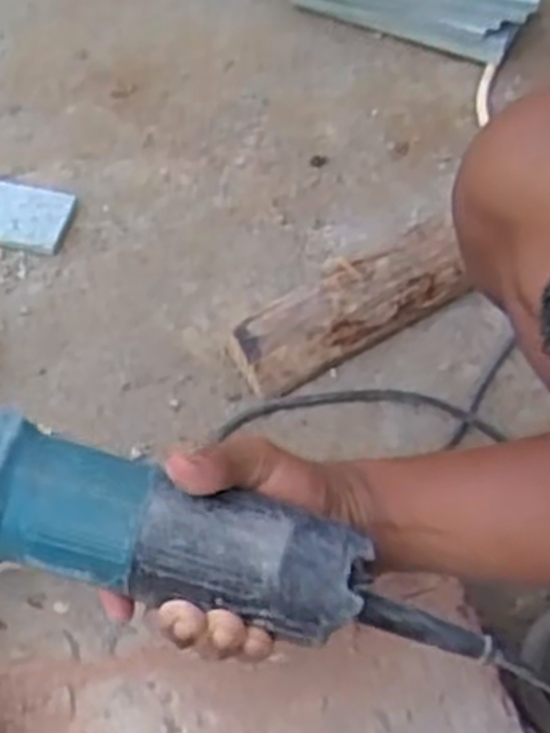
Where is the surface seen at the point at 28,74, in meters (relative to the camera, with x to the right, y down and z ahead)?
(-0.220, -0.259, 0.908)

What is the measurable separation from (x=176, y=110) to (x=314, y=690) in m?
0.527

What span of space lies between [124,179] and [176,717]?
470mm

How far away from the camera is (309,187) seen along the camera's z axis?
2.864 ft

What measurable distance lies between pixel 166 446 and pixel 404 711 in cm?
26.5

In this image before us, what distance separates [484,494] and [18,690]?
0.866 ft

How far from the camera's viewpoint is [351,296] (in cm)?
77.2

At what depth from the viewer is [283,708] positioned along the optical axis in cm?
55.7

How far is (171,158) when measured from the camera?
0.873 meters

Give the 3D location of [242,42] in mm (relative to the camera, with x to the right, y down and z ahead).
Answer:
(-33, -295, 957)

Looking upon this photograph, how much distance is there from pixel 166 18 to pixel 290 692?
0.646 meters

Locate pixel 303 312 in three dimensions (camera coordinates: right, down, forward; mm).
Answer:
(18, -39, 768)

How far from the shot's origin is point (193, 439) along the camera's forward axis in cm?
75.2

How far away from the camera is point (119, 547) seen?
46.6 centimetres

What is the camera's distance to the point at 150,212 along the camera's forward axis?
845mm

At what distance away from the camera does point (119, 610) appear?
1.593 ft

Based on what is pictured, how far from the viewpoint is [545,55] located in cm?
96.0

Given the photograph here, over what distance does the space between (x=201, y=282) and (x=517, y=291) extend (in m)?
0.327
